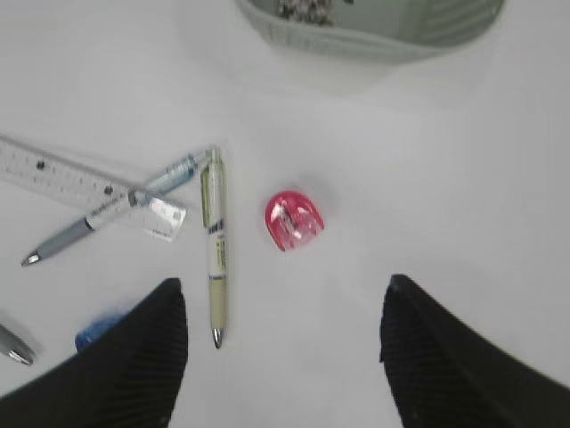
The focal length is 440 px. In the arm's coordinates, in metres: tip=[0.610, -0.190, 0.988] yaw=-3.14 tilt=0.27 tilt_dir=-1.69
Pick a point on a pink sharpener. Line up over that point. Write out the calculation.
Pink sharpener: at (294, 220)
Going straight down, the gripper lands at: (268, 189)
Error right in the picture ≈ 0.017 m
Error up in the picture ≈ -0.020 m
Picture right, in the arm's axes = (cos(yaw), sin(yaw)) = (cos(-3.14), sin(-3.14)) = (-1.000, -0.002)
Picture up, in the arm's axes = (-sin(yaw), cos(yaw)) = (0.002, -1.000)
Move = error right · picture right + error up · picture up = 0.017 · (-1.000, -0.002) + (-0.020) · (0.002, -1.000) = (-0.017, 0.020) m
Goal = tip + move = (0.610, -0.190) + (-0.017, 0.020) = (0.593, -0.170) m
Distance to move = √((-0.017)² + 0.020²) = 0.026 m
Lined up before the move (within 0.02 m)? 0.026 ≥ 0.02, so no
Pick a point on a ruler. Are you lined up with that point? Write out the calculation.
Ruler: at (85, 187)
Going straight down, the gripper lands at: (268, 189)
Error right in the picture ≈ -0.127 m
Error up in the picture ≈ 0.003 m
Picture right, in the arm's axes = (cos(yaw), sin(yaw)) = (cos(-3.14), sin(-3.14)) = (-1.000, -0.002)
Picture up, in the arm's axes = (-sin(yaw), cos(yaw)) = (0.002, -1.000)
Move = error right · picture right + error up · picture up = -0.127 · (-1.000, -0.002) + 0.003 · (0.002, -1.000) = (0.127, -0.003) m
Goal = tip + move = (0.610, -0.190) + (0.127, -0.003) = (0.737, -0.193) m
Distance to move = √(0.127² + (-0.003)²) = 0.127 m
Lined up (within 0.02 m)? 0.127 ≥ 0.02, so no
